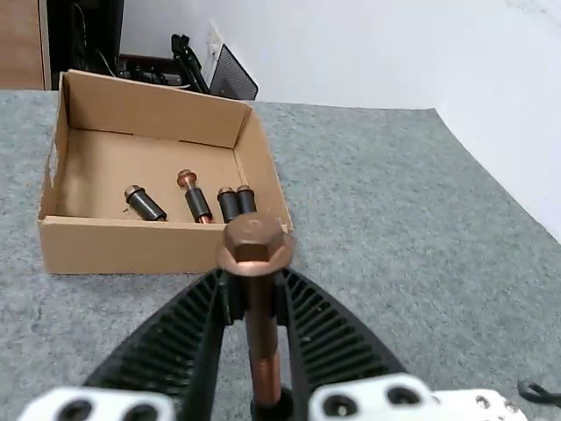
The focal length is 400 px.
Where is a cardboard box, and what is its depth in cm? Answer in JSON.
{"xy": [125, 133], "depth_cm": 45.4}
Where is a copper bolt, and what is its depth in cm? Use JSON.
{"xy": [256, 250], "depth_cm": 11.2}
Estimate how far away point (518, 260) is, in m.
0.48
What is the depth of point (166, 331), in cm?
9.8
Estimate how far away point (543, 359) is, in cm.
38.7
